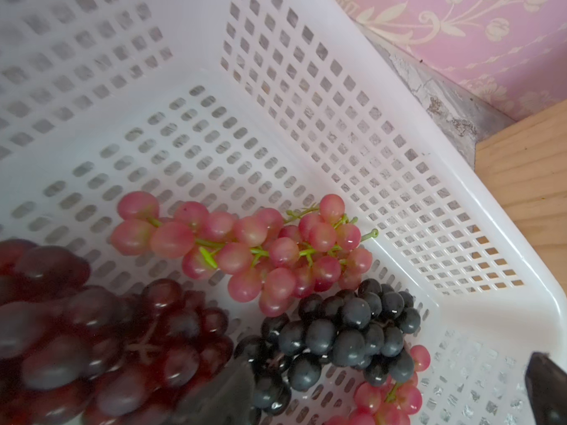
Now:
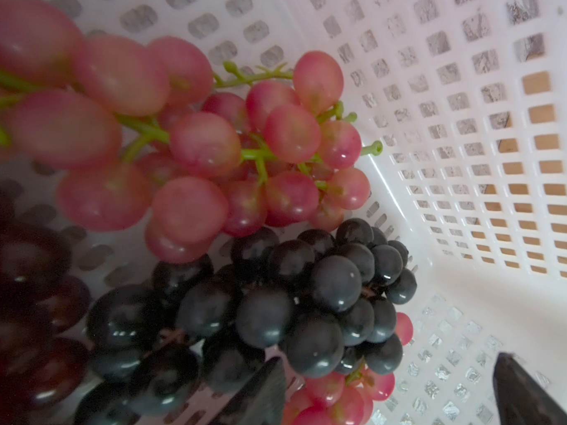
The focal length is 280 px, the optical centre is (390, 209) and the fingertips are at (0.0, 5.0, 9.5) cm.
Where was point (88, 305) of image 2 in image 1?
[232, 350]
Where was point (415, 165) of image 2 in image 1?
[400, 237]
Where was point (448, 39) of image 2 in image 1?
[389, 171]
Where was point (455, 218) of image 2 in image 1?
[437, 265]
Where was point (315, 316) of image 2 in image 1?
[345, 331]
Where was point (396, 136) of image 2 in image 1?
[384, 222]
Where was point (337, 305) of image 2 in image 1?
[357, 324]
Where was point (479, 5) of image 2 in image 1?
[394, 156]
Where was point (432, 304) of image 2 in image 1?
[446, 339]
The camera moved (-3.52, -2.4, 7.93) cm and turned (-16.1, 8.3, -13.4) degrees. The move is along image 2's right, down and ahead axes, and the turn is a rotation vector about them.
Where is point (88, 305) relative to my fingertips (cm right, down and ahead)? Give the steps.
Same point in image 1: (232, 350)
Lens distortion: small
Without the rotation = (232, 350) rotated by (16.1, -8.3, 13.4) degrees = (169, 227)
Parallax in x = 169 − 88 = 81 px
Pixels from centre = 169 − 390 = -221 px
Depth = (focal length × move right − pixels from centre × move ahead) ÷ parallax = (280 × (-3.52) − (-221) × 7.93) ÷ 81 = (-985.6 − (-1752.53)) ÷ 81 = 766.93 ÷ 81 = 9.5 cm
Right of the camera ≈ -10.3 cm
Down from the camera ≈ 3.0 cm
Offset = (right, down, depth) − fingertips = (-10.3, 3.0, 9.5) − (0.0, 5.0, 9.5) = (-10.3, -2.0, 0.0) cm
Between the fingers? no
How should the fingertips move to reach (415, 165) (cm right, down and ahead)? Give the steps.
Same point in image 1: (400, 237)
Lens distortion: small
Without the rotation = (400, 237) rotated by (16.1, -8.3, 13.4) degrees = (362, 155)
Parallax in x = 362 − 415 = -53 px
Pixels from centre = 362 − 390 = -28 px
Depth = (focal length × move right − pixels from centre × move ahead) ÷ parallax = (280 × (-3.52) − (-28) × 7.93) ÷ (-53) = (-985.6 − (-222.04)) ÷ (-53) = -763.56 ÷ (-53) = 14.4 cm
Right of the camera ≈ 1.3 cm
Down from the camera ≈ -2.1 cm
Offset = (right, down, depth) − fingertips = (1.3, -2.1, 14.4) − (0.0, 5.0, 9.5) = (1.3, -7.1, 4.9) cm
Between the fingers? no
